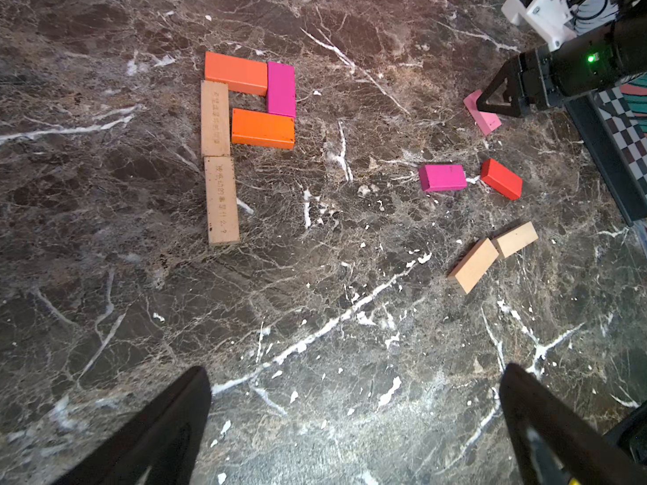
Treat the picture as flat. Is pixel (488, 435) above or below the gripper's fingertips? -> Below
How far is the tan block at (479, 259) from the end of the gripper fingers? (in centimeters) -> About 30.4 centimetres
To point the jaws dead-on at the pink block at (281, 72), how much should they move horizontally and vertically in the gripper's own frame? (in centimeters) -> Left: 7.7 centimetres; up: 6.8 centimetres
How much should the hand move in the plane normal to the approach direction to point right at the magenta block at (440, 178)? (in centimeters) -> Right: 11.0 centimetres; down: 4.4 centimetres
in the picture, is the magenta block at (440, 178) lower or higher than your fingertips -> Higher
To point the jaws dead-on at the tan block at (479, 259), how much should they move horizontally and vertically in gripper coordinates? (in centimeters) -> Right: 15.3 centimetres; down: 12.2 centimetres
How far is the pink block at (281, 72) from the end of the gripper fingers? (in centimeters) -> About 30.8 centimetres
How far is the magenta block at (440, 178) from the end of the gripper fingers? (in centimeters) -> About 30.9 centimetres
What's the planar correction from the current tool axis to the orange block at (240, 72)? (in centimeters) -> Left: 11.4 centimetres; up: 6.9 centimetres
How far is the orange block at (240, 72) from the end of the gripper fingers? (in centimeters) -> About 30.1 centimetres
